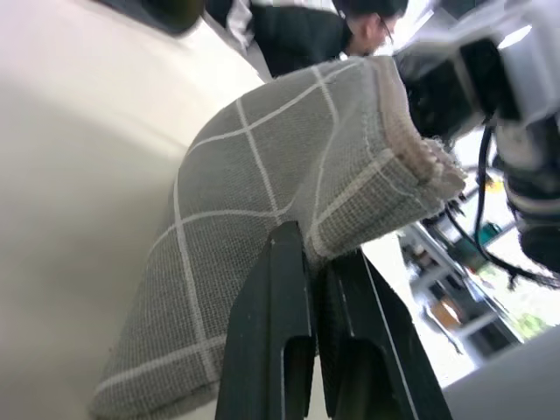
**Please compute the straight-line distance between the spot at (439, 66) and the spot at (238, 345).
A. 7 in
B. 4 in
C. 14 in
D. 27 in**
A

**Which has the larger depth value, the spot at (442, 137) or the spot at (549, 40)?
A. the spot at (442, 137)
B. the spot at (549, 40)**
A

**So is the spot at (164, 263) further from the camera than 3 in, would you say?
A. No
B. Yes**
B

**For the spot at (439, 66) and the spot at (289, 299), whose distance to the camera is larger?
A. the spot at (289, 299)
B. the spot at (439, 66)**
B

